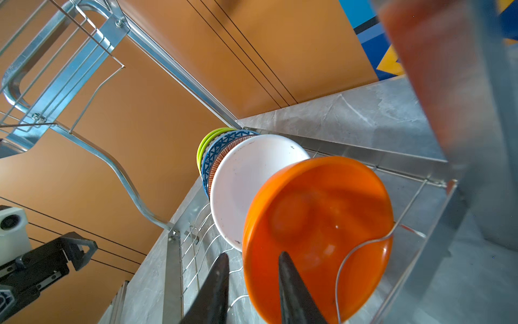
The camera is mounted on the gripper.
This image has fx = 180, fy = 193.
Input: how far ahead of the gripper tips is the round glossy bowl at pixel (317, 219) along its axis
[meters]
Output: about 0.058 meters
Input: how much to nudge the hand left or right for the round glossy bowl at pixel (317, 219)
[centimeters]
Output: right: 5.5 centimeters
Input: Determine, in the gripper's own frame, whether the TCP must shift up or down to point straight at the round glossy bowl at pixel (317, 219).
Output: down
